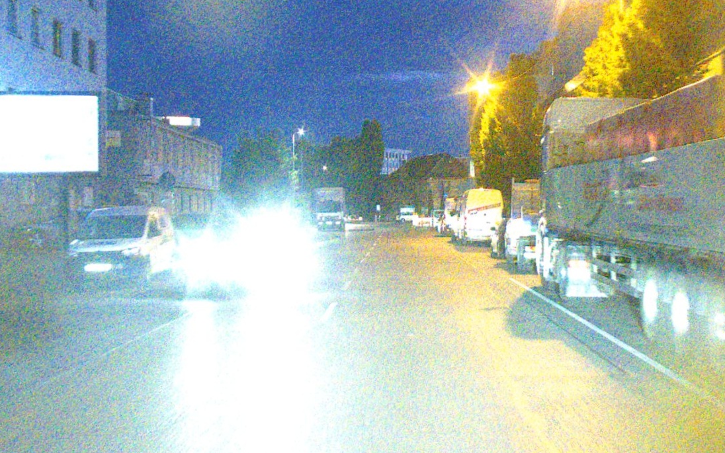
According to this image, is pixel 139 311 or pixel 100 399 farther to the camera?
pixel 139 311

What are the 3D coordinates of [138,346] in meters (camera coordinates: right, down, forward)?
(-2.59, 1.32, 12.62)

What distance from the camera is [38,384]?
9.93 metres

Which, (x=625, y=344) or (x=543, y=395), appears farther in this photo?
(x=625, y=344)

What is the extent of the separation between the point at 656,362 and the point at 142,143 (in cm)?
5486

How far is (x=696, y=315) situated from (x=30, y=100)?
31302 millimetres

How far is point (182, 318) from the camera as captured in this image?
16.0 m

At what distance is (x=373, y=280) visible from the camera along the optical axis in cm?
2354

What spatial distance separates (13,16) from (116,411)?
37.8 m

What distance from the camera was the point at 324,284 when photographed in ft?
73.7

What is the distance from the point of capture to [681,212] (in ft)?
36.2

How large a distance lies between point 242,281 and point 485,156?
4503cm

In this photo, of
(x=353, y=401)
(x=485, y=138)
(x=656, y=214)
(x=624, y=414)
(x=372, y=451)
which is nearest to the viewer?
(x=372, y=451)

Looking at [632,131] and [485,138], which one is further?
[485,138]

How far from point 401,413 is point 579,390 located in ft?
6.65

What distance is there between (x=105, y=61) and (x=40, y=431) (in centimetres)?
4960

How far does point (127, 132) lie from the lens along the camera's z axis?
62.9 metres

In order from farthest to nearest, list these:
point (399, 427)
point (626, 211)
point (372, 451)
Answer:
point (626, 211) → point (399, 427) → point (372, 451)

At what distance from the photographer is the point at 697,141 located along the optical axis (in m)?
11.5

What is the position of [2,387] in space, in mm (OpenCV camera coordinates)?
(-3226, 1375, 9878)

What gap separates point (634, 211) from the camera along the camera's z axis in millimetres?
13356

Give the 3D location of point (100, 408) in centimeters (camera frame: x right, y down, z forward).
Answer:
(-204, 136, 855)

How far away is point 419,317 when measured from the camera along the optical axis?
15.4 metres
